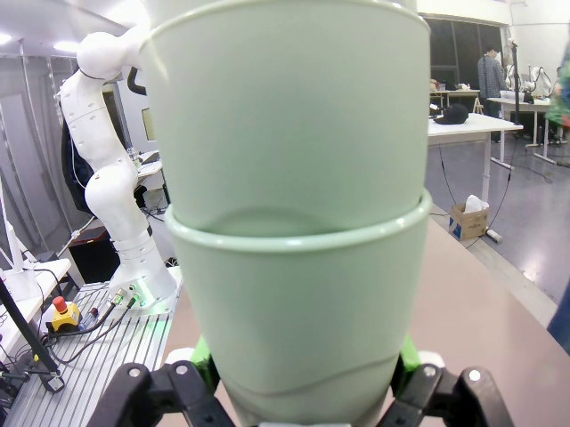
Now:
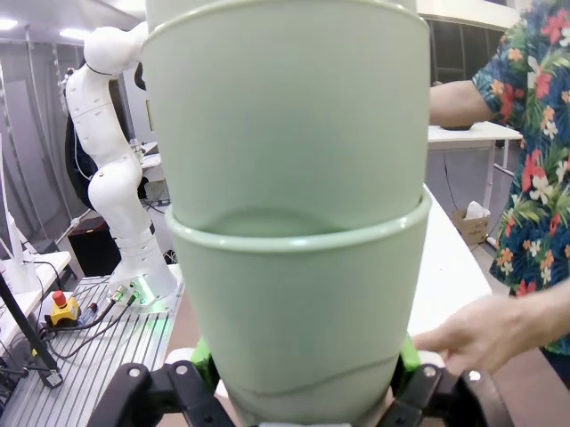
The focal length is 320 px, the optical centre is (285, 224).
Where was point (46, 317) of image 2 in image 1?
[48, 324]
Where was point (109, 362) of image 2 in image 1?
[110, 364]
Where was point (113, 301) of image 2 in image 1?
[113, 304]
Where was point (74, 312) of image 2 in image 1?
[75, 317]
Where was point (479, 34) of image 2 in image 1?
[471, 30]
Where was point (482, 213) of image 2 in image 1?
[481, 207]
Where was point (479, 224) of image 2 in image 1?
[478, 217]
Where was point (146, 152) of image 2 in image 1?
[143, 161]
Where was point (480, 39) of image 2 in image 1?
[472, 35]
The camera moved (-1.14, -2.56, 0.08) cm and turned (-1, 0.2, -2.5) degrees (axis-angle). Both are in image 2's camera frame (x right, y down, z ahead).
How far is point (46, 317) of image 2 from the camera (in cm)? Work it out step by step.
Match in image 1: (48, 324)
Lens distortion: too large to triangulate
Depth ≈ 76.7 cm
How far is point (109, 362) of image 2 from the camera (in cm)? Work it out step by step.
Match in image 1: (110, 364)
Lens distortion: too large to triangulate
Depth ≈ 64.5 cm
